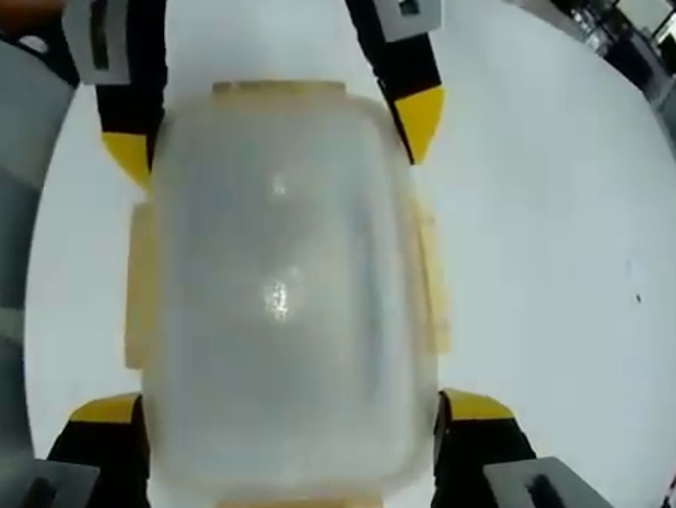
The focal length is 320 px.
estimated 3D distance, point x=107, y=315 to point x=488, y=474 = 8 inches
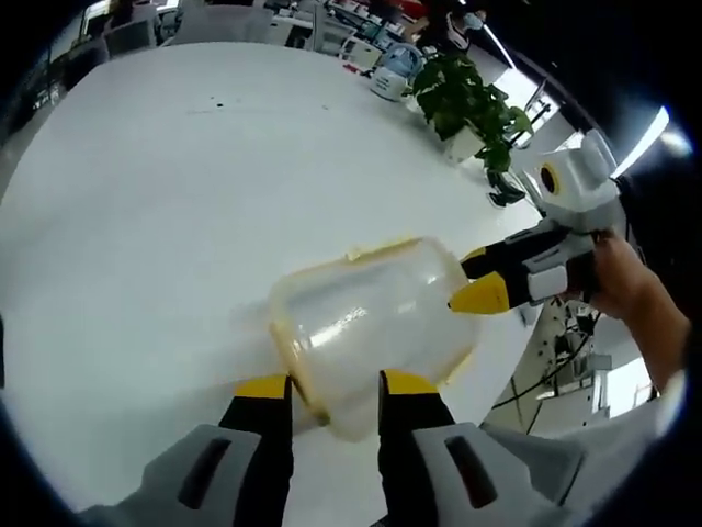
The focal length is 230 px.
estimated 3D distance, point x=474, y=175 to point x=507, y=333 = 20 inches
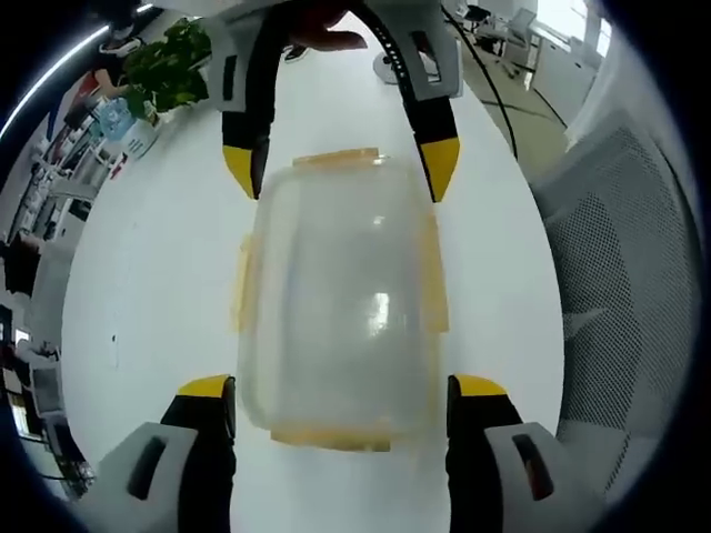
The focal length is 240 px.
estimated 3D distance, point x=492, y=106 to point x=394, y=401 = 83 inches
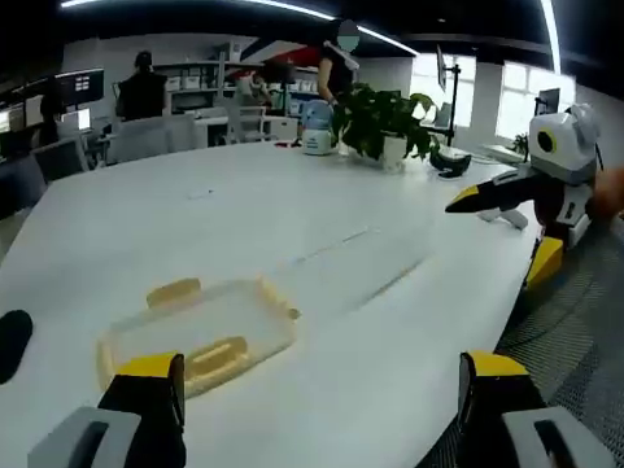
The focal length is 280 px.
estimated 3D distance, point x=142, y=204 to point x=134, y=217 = 3 inches
